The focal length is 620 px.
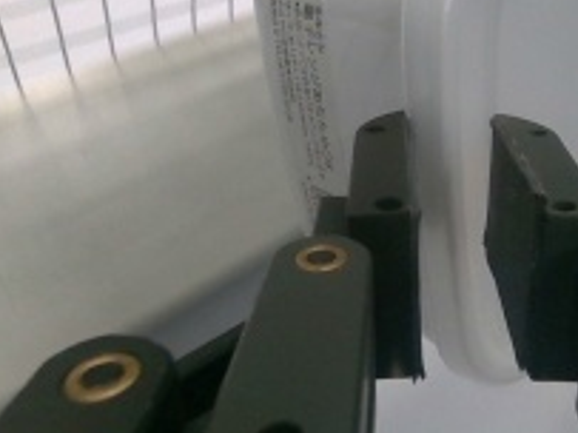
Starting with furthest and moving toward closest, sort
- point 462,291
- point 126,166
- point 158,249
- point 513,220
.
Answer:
point 126,166, point 158,249, point 462,291, point 513,220

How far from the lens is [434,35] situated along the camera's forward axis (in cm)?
10.6

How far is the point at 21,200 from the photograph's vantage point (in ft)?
0.99

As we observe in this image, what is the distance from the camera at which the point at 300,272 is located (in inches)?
2.88

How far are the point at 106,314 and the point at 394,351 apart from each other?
0.20 m

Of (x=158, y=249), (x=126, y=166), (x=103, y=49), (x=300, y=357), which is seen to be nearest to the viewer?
(x=300, y=357)

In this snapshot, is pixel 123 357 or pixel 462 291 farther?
pixel 462 291

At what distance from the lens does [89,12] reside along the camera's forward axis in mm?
407

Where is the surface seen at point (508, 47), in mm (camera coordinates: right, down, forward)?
(49, -38, 132)

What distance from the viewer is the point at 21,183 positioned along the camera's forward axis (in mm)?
307

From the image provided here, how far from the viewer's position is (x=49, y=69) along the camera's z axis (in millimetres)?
369

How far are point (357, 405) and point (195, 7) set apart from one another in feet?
1.31

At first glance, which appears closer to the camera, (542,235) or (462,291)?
(542,235)

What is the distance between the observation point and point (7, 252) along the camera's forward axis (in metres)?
0.28

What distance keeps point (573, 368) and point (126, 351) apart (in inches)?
2.34

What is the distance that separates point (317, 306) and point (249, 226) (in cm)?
23.3

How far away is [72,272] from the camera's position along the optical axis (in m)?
0.28

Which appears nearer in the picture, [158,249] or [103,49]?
[158,249]

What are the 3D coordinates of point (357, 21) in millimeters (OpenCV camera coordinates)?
(16, -46, 143)

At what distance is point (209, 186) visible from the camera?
31.3 centimetres

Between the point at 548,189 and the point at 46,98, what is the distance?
0.31 meters

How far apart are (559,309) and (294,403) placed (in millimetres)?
44

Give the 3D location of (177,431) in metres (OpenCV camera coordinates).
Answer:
(-0.011, 0.021, 0.066)
